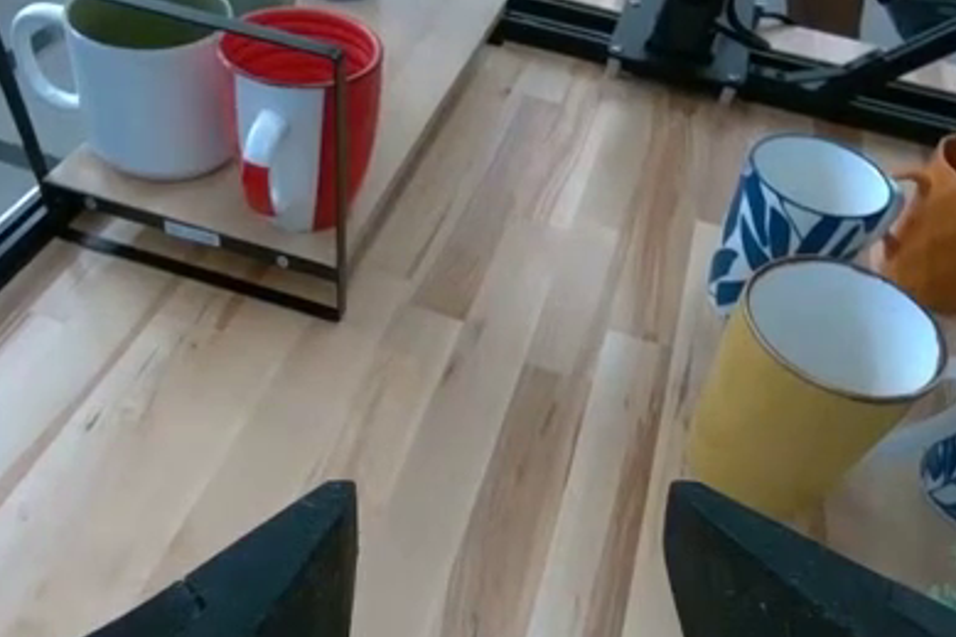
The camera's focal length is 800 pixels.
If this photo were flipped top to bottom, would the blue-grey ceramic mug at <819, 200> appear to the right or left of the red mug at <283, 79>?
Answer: Right.
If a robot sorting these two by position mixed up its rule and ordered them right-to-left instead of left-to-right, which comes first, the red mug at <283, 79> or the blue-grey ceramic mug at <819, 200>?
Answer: The blue-grey ceramic mug.
